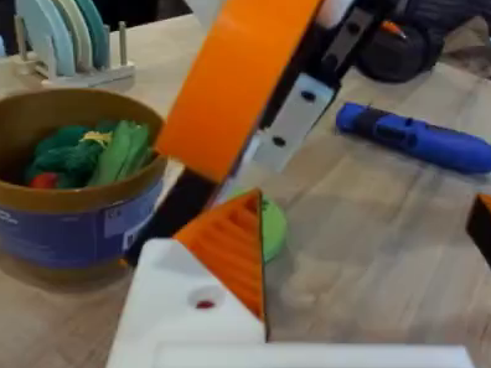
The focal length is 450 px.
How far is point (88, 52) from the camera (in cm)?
54.7
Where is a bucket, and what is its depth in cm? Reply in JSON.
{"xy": [56, 224], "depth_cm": 28.3}
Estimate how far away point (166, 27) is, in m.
0.806
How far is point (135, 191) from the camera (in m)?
0.300
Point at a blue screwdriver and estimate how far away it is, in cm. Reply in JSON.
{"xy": [414, 136], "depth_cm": 55.8}
